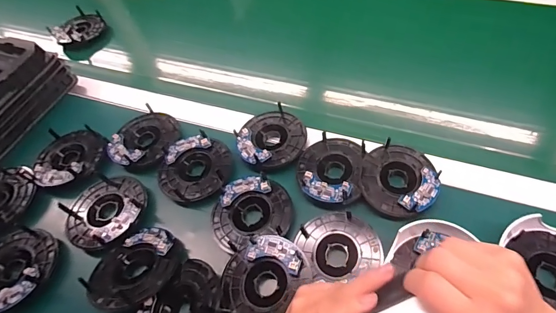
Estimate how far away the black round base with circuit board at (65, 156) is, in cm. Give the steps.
Edge pixels: (37, 157), (102, 157)
Actual size: about 9.7 cm
Size in pixels = 102 - 37 = 65 px
Focal length: about 350 px
Distance from the camera = focal length * actual size / size in pixels = 350 * 9.7 / 65 = 52.2 cm
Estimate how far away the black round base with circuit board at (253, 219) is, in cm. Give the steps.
Edge pixels: (211, 225), (290, 198)
Actual size: about 10.6 cm
Size in pixels = sqrt((290 - 211)^2 + (225 - 198)^2) = 83 px
Distance from the camera = focal length * actual size / size in pixels = 350 * 10.6 / 83 = 44.7 cm
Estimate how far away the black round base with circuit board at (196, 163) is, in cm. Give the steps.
Edge pixels: (160, 189), (228, 147)
Actual size: about 11.1 cm
Size in pixels = sqrt((228 - 160)^2 + (189 - 147)^2) = 80 px
Distance from the camera = focal length * actual size / size in pixels = 350 * 11.1 / 80 = 48.6 cm
